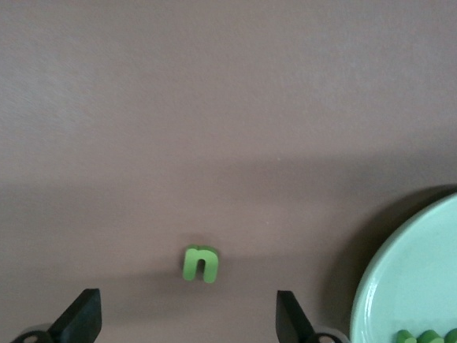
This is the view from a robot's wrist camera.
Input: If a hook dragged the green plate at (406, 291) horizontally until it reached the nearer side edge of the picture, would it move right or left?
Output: right
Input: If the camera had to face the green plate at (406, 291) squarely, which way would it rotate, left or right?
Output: right
